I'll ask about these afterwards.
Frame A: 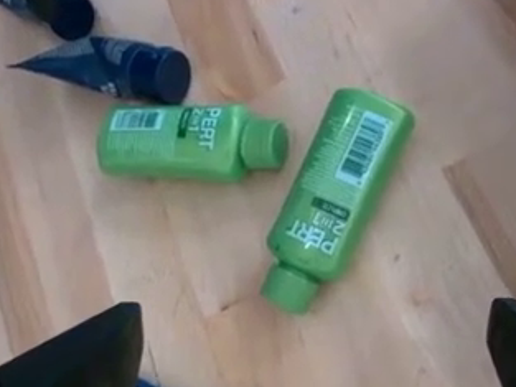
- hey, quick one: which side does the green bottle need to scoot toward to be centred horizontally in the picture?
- Left.
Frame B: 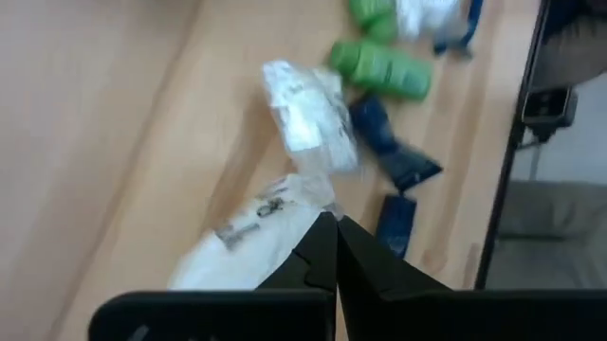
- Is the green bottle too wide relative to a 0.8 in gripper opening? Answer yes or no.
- Yes.
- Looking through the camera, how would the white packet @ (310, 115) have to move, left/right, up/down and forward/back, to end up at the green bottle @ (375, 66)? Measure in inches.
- 2.1 in to the right, then 1.7 in up, then 0.9 in forward.
